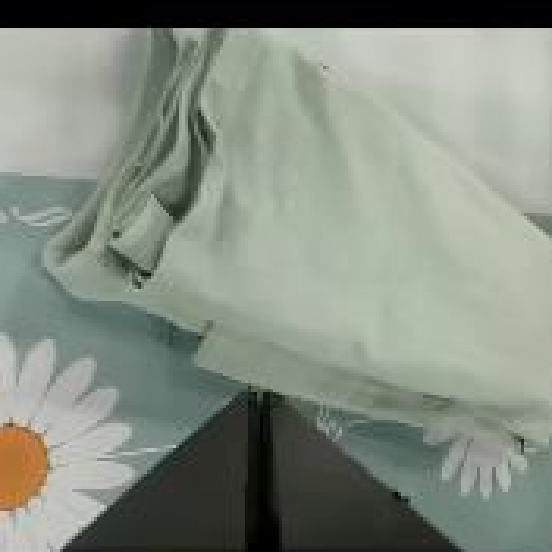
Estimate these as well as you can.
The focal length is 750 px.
Depth-wise, which is further back, point (x=396, y=465) or point (x=32, y=243)? Return JSON.
Answer:
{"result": "point (x=396, y=465)"}
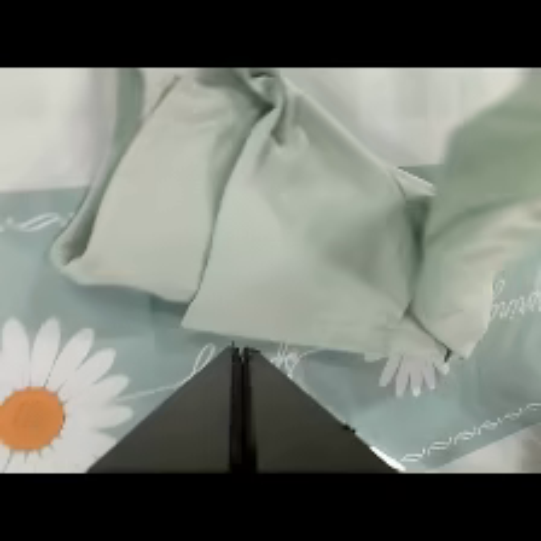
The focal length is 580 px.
Depth-wise, which is further back, point (x=39, y=307) or point (x=276, y=223)? Return JSON.
Answer:
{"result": "point (x=276, y=223)"}
